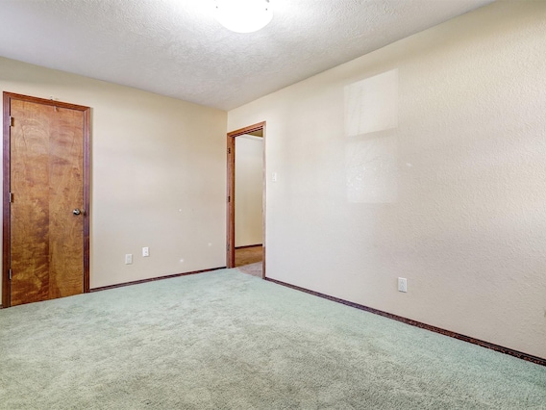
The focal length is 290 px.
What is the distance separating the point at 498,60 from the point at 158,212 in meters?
3.93

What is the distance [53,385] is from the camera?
1.64m

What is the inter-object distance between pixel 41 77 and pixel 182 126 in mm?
1623

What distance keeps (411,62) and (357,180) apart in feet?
3.75

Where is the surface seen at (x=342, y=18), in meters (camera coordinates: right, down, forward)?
(0.55, -1.46, 2.25)

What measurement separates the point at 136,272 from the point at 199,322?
1.74 meters

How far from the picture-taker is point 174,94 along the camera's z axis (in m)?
3.96

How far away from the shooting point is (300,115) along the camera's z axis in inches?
139

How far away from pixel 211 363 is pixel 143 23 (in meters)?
2.61

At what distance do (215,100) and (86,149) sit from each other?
1.79 meters

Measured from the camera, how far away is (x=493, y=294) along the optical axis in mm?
2077

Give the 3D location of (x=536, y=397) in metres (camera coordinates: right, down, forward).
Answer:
(1.43, 1.04, 1.55)

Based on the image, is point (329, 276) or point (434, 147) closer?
point (434, 147)

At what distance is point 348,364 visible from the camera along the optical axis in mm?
1848

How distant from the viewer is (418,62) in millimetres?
2466

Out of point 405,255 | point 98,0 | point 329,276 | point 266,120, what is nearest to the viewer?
point 98,0

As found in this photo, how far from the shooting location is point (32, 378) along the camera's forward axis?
1.70 meters

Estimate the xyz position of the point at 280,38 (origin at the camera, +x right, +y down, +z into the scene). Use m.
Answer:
(0.06, -1.46, 2.53)

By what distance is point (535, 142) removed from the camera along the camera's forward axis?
191 cm

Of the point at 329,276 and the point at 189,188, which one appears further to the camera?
the point at 189,188

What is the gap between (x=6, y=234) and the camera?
292cm

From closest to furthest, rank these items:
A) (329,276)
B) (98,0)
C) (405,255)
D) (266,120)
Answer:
(98,0) < (405,255) < (329,276) < (266,120)
